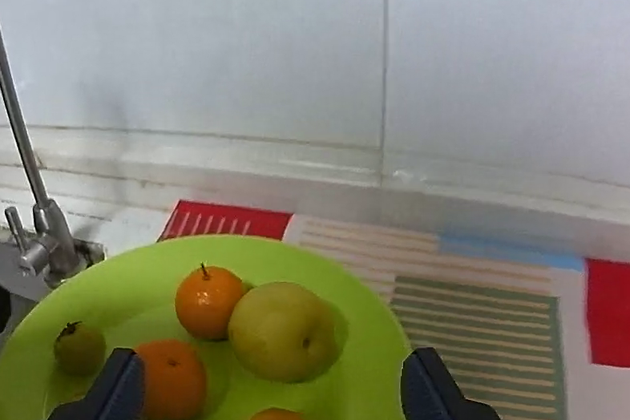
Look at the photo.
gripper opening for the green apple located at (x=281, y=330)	5.0 centimetres
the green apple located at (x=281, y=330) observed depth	22.1 centimetres
